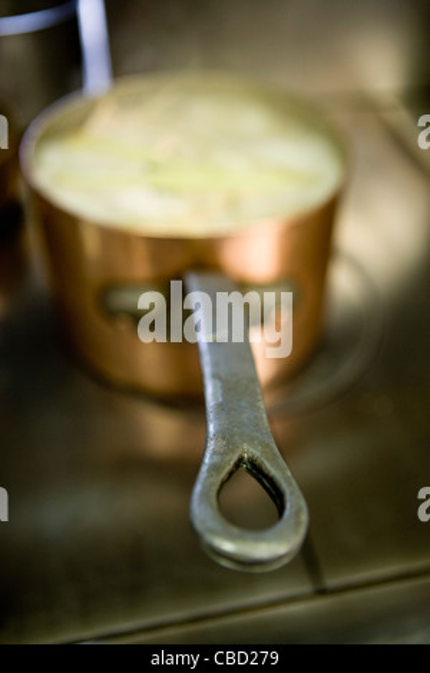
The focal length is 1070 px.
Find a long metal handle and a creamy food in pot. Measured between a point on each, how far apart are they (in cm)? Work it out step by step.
Long metal handle: at (240, 447), depth ~ 38.5 cm
Creamy food in pot: at (188, 159), depth ~ 56.0 cm
Difference across the image ~ 13.4 cm
Depth difference = 56.0 - 38.5 = 17.5 cm
Total distance = sqrt(difference across the image**2 + depth difference**2) = sqrt(13.4**2 + 17.5**2) = 22.0 cm
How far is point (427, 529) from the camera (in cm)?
50.0
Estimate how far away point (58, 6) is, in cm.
64.5
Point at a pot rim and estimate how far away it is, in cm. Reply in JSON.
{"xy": [191, 75], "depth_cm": 59.9}
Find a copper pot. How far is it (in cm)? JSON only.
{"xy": [177, 367], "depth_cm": 53.0}
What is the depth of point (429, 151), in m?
0.731
